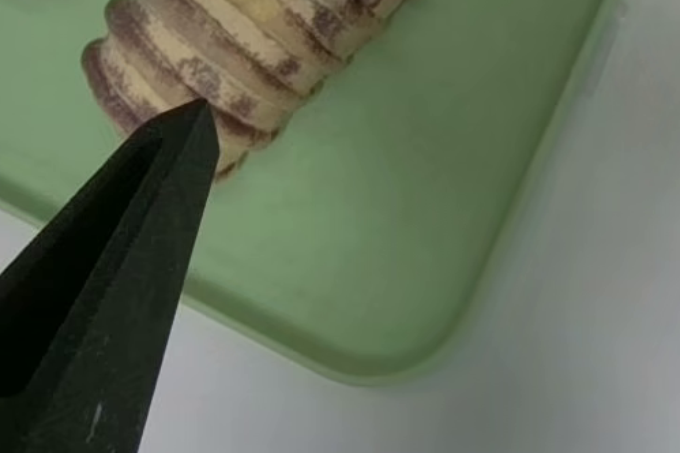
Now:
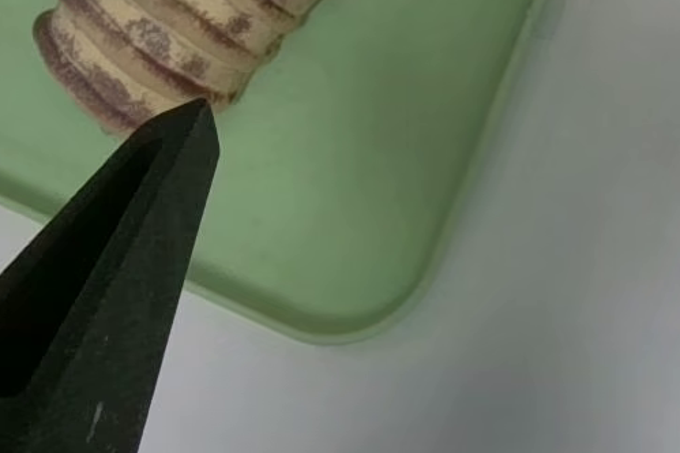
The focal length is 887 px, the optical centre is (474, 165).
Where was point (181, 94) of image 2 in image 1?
[228, 132]
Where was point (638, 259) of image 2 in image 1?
[669, 315]
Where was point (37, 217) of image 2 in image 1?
hidden
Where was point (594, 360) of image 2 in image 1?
[622, 412]
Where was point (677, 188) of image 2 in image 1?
out of view
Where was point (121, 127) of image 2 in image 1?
hidden
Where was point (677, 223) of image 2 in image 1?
out of view
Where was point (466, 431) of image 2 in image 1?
out of view
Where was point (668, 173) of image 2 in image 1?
out of view
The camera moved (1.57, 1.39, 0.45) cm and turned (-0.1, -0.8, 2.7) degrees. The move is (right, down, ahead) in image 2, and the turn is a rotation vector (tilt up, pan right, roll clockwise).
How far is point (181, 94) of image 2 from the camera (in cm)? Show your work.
Match in image 1: (228, 132)
Lens distortion: small
Corrected for the turn = (228, 132) rotated by (0.1, 0.8, -2.7) degrees = (240, 142)
Parallax in x = 240 − 181 = 59 px
Pixels from centre = 240 − 474 = -234 px
Depth = (focal length × move right − pixels from centre × move ahead) ÷ parallax = (887 × 1.57 − (-234) × 0.45) ÷ 59 = (1392.59 − (-105.3)) ÷ 59 = 1497.89 ÷ 59 = 25.4 cm
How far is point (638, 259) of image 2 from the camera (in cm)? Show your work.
Match in image 1: (669, 315)
Lens distortion: small
Corrected for the turn = (669, 315) rotated by (0.1, 0.8, -2.7) degrees = (689, 304)
Parallax in x = 689 − 638 = 51 px
Pixels from centre = 689 − 474 = 215 px
Depth = (focal length × move right − pixels from centre × move ahead) ÷ parallax = (887 × 1.57 − 215 × 0.45) ÷ 51 = (1392.59 − 96.75) ÷ 51 = 1295.84 ÷ 51 = 25.4 cm
